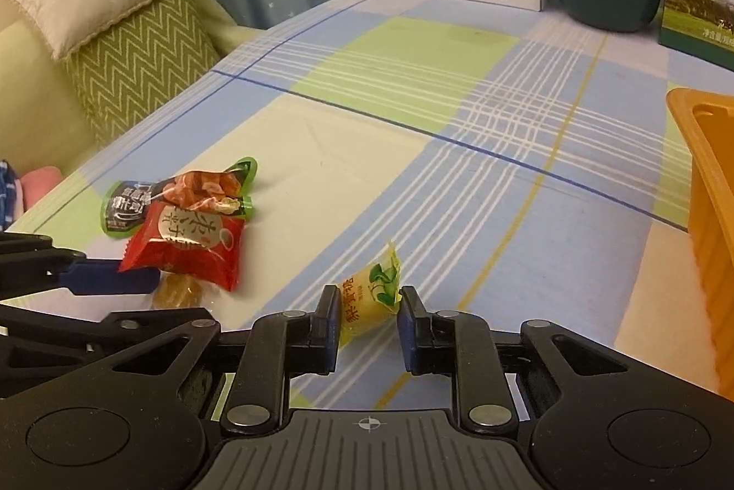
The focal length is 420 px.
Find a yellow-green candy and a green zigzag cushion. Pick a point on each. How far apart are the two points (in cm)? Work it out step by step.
Yellow-green candy: pixel (373, 290), depth ≈ 14.0 cm
Green zigzag cushion: pixel (138, 64), depth ≈ 86.1 cm
Difference in the image plane ≈ 66.2 cm
Depth difference = 86.1 - 14.0 = 72.1 cm
Distance = √(difference in the image plane² + depth difference²) = √(66.2² + 72.1²) = 97.9 cm
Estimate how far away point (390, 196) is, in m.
0.236
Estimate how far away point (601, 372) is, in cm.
6.8
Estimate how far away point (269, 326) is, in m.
0.090
